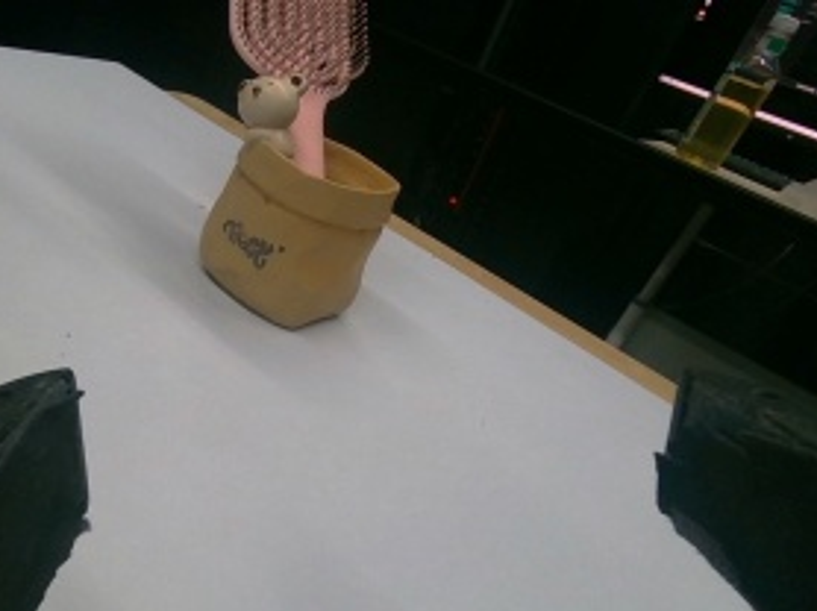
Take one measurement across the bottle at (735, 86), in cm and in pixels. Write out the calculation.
Physical size: about 7.8 cm
Opposite edges: (721, 77), (760, 103)
Size in the image = sqrt((760 - 721)^2 + (103 - 77)^2) = 47 px
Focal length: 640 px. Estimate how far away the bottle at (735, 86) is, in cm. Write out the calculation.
Distance = focal length * physical size / size in the image = 640 * 7.8 / 47 = 106.2 cm
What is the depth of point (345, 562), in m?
0.203
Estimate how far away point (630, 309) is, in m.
1.575
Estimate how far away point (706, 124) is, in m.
1.100
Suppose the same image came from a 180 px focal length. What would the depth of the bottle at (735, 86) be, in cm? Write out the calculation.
Distance = focal length * physical size / size in the image = 180 * 7.8 / 47 = 29.9 cm
